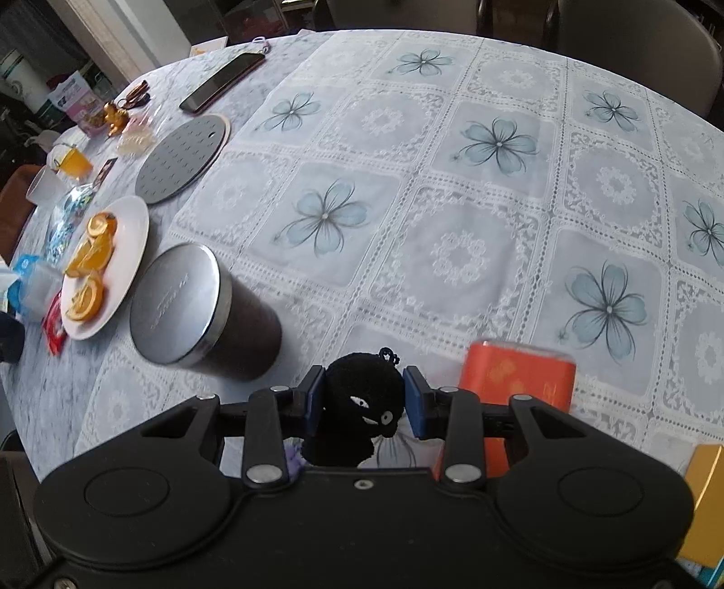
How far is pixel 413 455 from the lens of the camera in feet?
0.693

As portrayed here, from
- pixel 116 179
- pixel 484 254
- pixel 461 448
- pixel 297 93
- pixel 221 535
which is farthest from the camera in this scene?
pixel 116 179

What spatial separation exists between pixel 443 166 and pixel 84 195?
62.8cm

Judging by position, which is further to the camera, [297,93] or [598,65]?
[598,65]

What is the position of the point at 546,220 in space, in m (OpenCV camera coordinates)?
(0.153, -0.063, 0.252)

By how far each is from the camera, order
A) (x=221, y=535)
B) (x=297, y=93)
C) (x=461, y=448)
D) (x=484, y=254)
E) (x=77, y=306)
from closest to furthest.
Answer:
(x=221, y=535), (x=461, y=448), (x=484, y=254), (x=77, y=306), (x=297, y=93)

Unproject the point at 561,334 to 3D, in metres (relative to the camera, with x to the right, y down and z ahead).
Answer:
(0.144, 0.028, 0.218)

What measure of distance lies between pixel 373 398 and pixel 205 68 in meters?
0.732

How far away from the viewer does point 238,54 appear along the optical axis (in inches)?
20.17

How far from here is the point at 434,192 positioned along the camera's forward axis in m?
0.285

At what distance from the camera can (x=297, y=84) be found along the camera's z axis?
0.402m

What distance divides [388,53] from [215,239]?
350 millimetres

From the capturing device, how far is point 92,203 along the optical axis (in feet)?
1.453

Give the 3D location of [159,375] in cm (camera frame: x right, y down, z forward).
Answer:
(-19.9, 7.8, 28.0)

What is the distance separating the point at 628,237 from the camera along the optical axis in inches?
9.01

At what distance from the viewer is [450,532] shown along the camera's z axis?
42mm

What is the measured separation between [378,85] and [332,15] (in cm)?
79.2

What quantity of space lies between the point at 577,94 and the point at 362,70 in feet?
0.927

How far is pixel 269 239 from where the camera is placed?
12.01 inches

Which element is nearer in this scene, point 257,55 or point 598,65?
point 257,55

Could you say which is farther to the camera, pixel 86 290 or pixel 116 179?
pixel 116 179

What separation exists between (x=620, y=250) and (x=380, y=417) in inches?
9.83

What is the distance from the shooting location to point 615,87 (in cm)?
29.4
